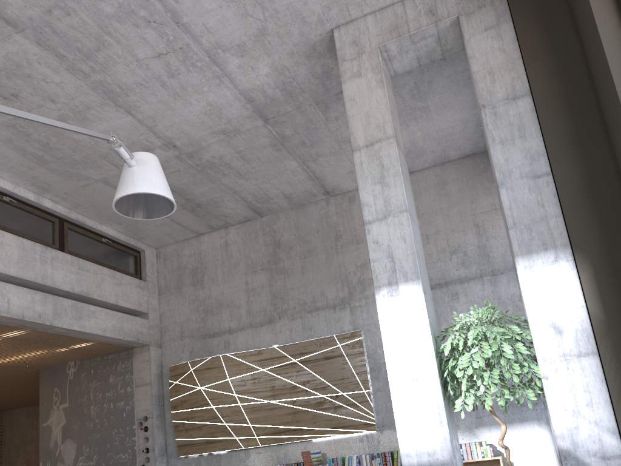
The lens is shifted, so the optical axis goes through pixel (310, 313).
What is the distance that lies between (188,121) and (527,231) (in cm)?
417

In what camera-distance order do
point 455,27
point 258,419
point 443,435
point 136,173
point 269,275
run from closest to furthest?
point 136,173 → point 443,435 → point 455,27 → point 258,419 → point 269,275

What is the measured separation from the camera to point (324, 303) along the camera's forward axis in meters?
8.43

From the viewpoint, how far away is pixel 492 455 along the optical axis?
684 cm

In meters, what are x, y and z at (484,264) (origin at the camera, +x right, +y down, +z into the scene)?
(2.49, -0.70, 7.59)

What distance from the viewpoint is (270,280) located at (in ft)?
29.1

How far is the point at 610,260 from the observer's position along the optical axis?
3.90 metres

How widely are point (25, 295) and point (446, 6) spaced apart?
19.7 ft

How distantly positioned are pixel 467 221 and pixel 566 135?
3.64 meters

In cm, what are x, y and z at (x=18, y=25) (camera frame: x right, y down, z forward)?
(-259, -255, 472)

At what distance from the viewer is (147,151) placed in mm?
6832

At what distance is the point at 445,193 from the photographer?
801 cm

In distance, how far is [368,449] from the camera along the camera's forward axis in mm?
7735

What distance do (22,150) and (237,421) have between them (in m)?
4.78

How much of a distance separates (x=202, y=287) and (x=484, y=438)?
206 inches

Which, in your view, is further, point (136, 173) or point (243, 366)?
point (243, 366)

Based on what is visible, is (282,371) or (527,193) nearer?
(527,193)

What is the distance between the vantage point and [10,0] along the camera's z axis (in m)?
4.47

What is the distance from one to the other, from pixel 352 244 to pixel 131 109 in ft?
12.5

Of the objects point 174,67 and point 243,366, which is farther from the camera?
point 243,366

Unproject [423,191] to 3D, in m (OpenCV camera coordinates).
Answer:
(1.73, -1.86, 8.14)

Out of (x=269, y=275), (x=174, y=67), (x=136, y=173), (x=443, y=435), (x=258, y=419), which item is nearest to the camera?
(x=136, y=173)

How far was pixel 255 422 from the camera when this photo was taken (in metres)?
8.35
